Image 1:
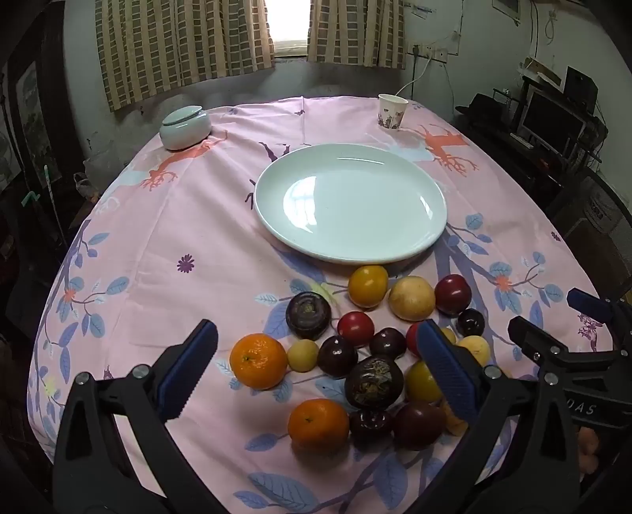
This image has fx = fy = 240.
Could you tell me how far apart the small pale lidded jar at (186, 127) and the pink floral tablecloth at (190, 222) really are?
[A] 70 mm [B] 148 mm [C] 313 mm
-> [C] 313 mm
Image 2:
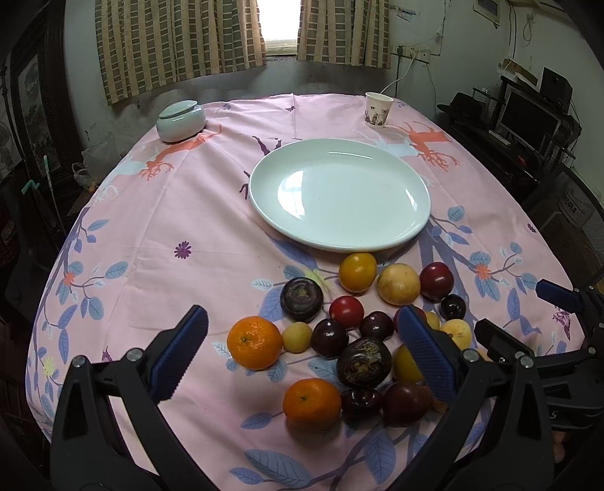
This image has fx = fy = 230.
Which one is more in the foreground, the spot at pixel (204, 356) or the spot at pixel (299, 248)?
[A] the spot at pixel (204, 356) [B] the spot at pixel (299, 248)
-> [A] the spot at pixel (204, 356)
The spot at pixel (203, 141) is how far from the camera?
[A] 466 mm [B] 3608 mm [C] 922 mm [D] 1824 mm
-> [A] 466 mm
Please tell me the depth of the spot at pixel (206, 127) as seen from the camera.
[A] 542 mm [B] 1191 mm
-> [A] 542 mm
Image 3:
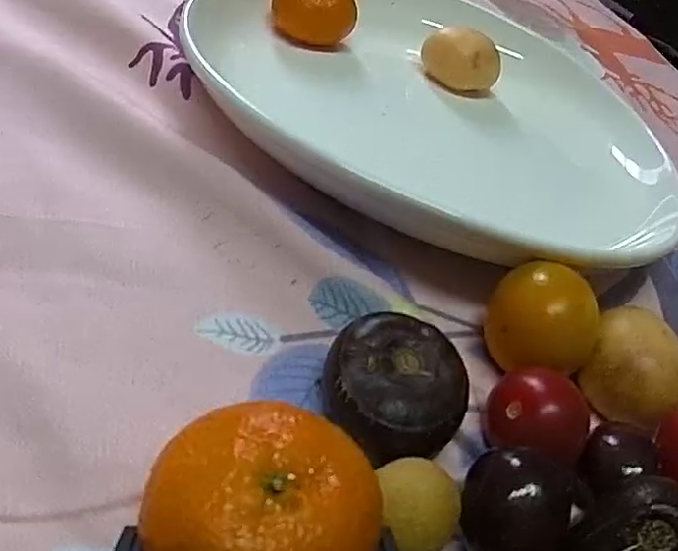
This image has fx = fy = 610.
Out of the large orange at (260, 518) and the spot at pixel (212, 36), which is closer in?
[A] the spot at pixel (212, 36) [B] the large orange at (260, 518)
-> [B] the large orange at (260, 518)
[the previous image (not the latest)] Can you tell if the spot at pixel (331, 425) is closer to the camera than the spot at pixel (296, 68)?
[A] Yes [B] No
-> [A] Yes
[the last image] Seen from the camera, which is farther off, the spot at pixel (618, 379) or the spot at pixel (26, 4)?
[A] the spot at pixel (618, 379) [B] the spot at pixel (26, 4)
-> [B] the spot at pixel (26, 4)
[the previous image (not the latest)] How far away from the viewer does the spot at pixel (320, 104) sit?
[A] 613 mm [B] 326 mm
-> [A] 613 mm
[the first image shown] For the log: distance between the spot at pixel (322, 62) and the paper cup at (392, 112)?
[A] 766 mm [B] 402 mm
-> [A] 766 mm
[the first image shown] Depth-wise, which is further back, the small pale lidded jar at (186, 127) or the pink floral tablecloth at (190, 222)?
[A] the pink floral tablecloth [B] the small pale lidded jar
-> [B] the small pale lidded jar
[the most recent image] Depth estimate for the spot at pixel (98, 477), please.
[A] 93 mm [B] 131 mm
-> [B] 131 mm
